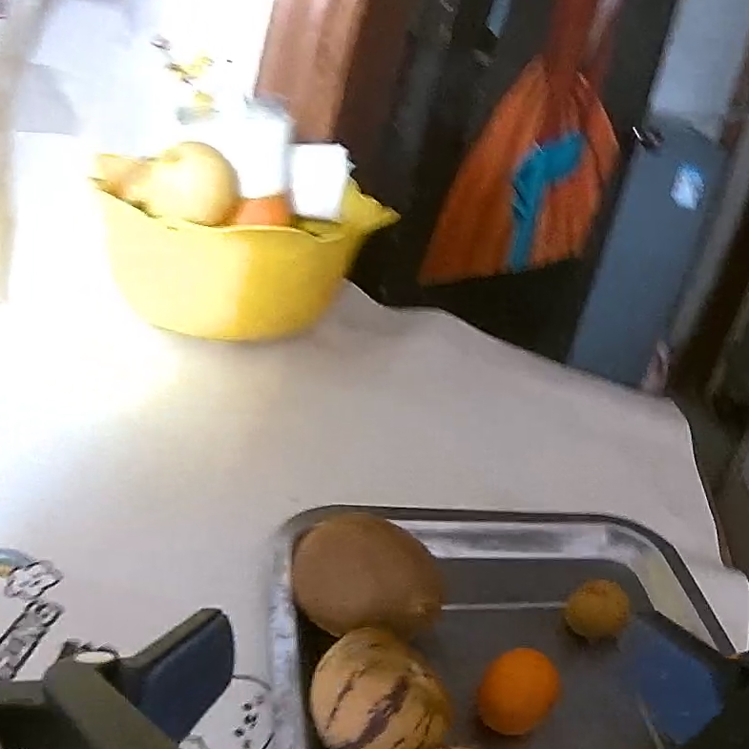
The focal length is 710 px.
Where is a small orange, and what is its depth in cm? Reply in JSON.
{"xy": [519, 688], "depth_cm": 24.7}
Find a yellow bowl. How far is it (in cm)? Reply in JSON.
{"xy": [233, 283], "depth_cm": 41.4}
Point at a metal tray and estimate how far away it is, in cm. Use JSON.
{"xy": [509, 568], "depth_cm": 33.8}
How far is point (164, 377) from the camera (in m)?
0.412
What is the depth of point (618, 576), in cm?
34.6
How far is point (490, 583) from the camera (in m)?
0.325
